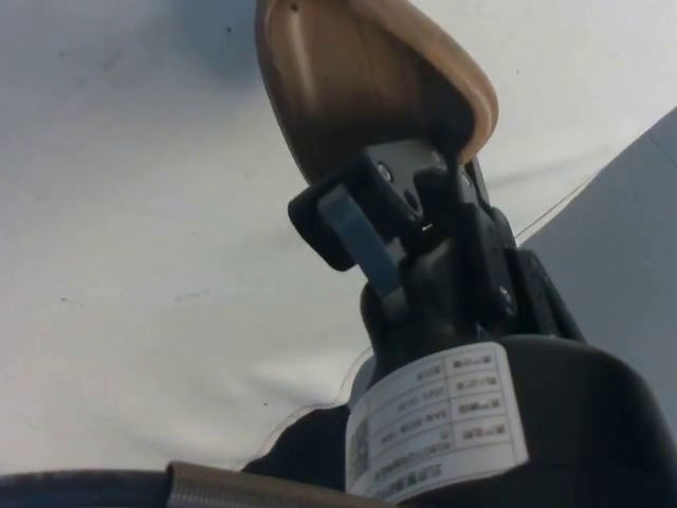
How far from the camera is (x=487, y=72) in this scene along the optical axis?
1.171 ft

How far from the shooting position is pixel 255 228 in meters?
0.38

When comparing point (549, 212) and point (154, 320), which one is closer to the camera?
point (154, 320)

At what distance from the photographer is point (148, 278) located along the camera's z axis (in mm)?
375

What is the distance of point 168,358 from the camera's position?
1.530 feet

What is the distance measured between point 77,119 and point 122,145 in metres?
0.03

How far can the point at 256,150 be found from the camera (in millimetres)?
325

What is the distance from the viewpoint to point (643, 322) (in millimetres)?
984

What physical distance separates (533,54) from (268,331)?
275 mm

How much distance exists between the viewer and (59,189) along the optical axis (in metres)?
0.29

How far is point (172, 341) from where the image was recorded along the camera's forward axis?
1.473 feet

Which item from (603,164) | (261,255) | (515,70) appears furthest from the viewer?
(603,164)

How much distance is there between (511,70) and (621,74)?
103 mm

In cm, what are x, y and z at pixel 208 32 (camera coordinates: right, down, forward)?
(-5.2, -9.2, 25.5)

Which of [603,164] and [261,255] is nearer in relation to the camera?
[261,255]

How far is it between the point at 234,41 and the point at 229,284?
0.19m

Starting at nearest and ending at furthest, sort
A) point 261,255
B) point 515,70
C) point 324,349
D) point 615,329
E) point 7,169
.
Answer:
1. point 7,169
2. point 515,70
3. point 261,255
4. point 324,349
5. point 615,329

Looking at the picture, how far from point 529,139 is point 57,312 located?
1.033 feet

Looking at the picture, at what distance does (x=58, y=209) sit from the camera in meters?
0.30

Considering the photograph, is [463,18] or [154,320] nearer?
[463,18]

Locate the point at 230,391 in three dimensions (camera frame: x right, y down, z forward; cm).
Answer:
(-9.7, 11.1, 56.6)

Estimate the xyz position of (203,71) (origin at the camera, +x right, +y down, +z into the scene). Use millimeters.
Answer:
(-57, -81, 270)

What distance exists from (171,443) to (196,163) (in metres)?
0.38
